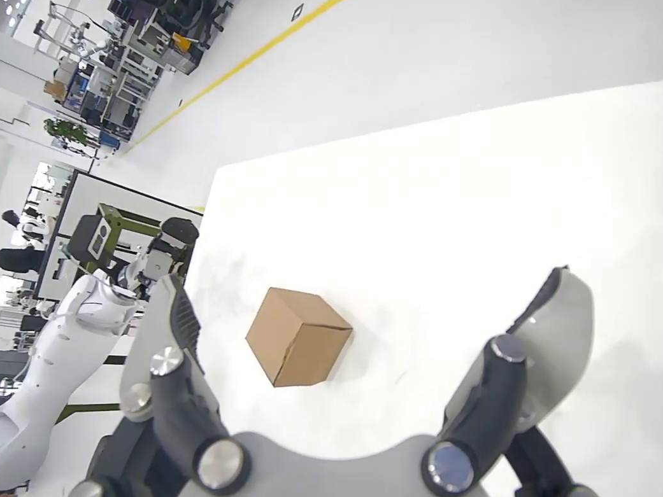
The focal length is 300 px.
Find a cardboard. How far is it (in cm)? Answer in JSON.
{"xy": [297, 337], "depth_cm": 32.5}
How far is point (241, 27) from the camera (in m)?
2.811
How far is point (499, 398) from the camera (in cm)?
6.9
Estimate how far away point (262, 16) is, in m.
2.515
